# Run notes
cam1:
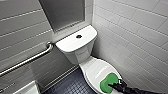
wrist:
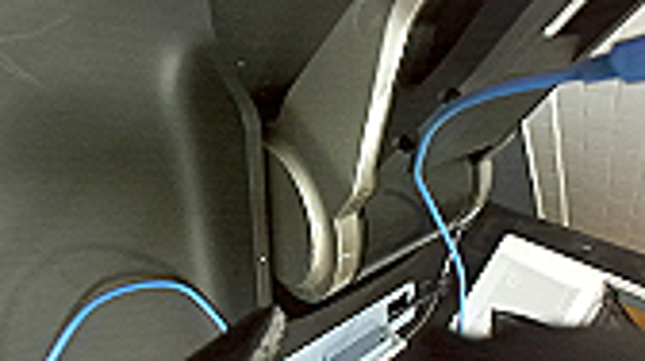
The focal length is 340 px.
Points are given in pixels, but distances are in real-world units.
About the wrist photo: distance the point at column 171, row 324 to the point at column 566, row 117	135 cm
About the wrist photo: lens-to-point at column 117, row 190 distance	20 cm
